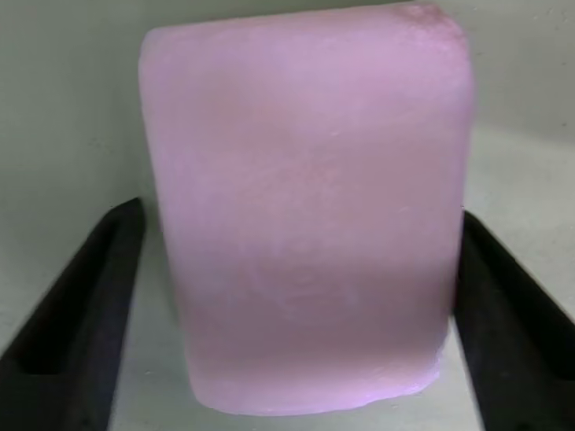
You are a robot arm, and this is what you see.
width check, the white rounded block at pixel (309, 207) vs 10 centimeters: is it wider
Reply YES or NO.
NO
